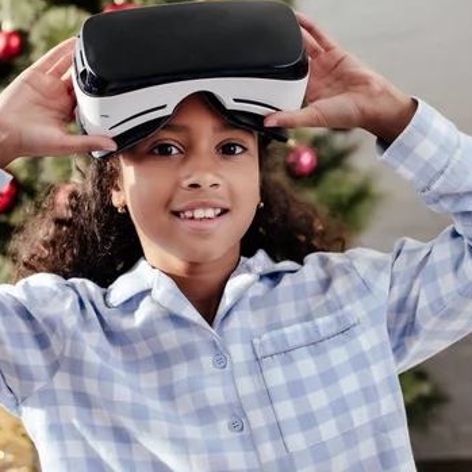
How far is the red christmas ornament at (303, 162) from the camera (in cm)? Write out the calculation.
Endpoints: (301, 144), (301, 177)
Physical size: about 6.1 cm
Size in pixels = 177 - 144 = 33 px
Focal length: about 1020 px
Depth = focal length * physical size / size in pixels = 1020 * 6.1 / 33 = 188.5 cm
